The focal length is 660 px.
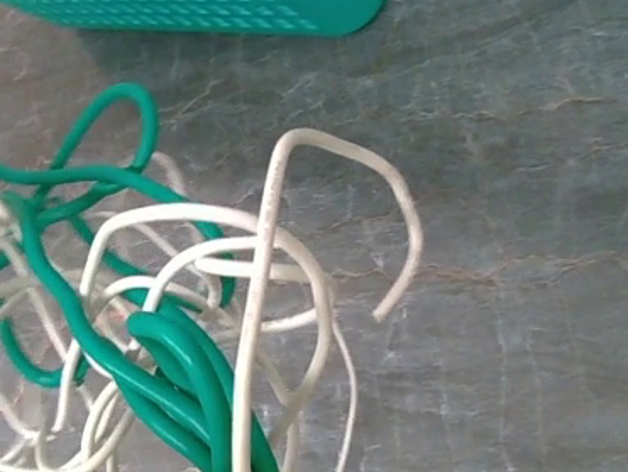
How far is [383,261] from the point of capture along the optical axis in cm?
22.2

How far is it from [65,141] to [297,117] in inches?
5.17

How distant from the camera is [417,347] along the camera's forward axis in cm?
20.7

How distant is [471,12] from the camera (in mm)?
238

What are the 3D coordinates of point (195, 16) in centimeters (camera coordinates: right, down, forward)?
(-4.8, -8.8, 26.5)

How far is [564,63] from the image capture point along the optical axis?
0.710 ft

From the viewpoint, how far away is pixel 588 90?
0.210 metres

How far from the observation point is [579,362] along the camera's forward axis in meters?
0.186

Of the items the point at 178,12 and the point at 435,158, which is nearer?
the point at 435,158

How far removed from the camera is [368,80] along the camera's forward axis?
249 millimetres

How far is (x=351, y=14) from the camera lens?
9.51 inches

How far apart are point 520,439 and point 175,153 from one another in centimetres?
17.8

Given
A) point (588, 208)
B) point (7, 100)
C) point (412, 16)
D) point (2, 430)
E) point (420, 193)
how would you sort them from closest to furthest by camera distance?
1. point (588, 208)
2. point (420, 193)
3. point (412, 16)
4. point (2, 430)
5. point (7, 100)

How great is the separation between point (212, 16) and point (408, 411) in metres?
0.166

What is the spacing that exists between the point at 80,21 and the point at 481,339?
0.241 metres

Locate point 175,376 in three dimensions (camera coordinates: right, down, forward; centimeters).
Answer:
(-2.0, 2.0, 9.2)

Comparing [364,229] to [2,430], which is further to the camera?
[2,430]

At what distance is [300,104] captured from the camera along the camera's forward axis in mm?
260

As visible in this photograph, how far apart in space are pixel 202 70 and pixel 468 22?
0.380 ft

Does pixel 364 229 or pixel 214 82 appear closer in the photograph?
pixel 364 229

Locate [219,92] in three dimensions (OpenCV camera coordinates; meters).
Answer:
(-0.041, -0.061, 0.283)

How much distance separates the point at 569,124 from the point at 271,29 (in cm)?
11.9

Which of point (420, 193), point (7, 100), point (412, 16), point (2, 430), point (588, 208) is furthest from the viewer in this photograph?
point (7, 100)
